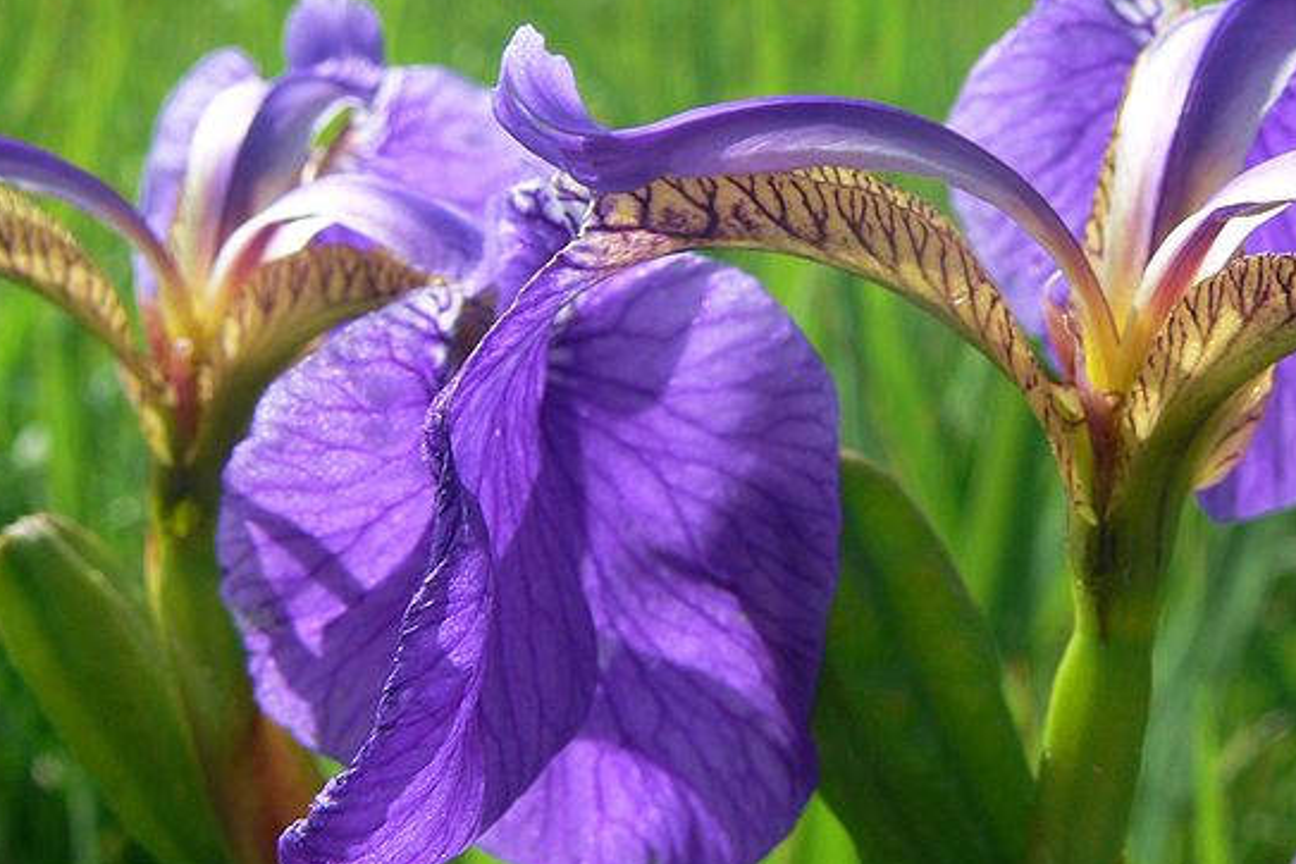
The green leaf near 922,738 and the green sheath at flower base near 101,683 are 5.2 cm apart.
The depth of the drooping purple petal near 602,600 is 16.3 cm.
